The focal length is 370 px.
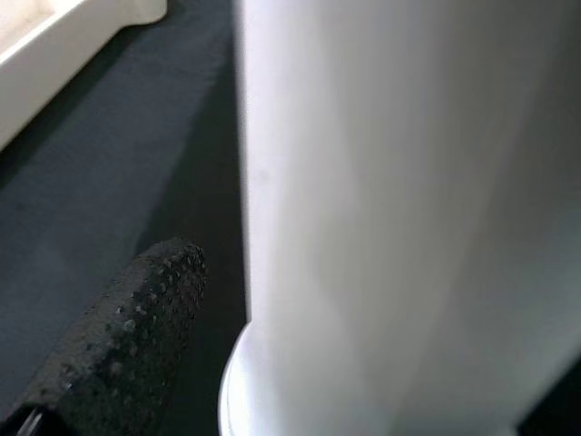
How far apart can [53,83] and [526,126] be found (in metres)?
0.243

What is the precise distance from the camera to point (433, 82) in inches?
2.54

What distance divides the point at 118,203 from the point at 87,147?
1.78 inches

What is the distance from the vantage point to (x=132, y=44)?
0.260 m

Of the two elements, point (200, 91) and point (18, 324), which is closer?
point (18, 324)

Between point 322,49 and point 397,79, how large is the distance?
2.0cm

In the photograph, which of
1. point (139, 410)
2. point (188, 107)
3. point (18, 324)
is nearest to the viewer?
point (139, 410)

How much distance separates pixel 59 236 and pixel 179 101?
0.367 feet

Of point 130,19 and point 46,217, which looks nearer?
point 46,217

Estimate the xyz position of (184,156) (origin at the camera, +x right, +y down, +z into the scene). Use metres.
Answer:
(-0.061, -0.033, 0.205)

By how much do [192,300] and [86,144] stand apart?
15.6 cm

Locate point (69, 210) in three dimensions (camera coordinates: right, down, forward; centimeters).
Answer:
(-10.5, -0.3, 17.2)

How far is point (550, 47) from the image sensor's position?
0.043 m

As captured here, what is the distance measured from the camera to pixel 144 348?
0.064 metres

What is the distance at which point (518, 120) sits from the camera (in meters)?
0.066

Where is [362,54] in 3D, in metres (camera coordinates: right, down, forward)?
(0.014, -0.032, 0.073)

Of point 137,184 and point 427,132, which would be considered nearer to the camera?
point 427,132

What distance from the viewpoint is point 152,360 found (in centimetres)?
6.6

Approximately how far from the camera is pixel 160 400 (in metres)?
0.067

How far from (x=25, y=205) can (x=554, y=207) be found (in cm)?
20.2

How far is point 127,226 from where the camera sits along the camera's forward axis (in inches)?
6.74

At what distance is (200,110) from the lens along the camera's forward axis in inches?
9.09

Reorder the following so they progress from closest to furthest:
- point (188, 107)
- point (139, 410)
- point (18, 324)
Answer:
point (139, 410) → point (18, 324) → point (188, 107)
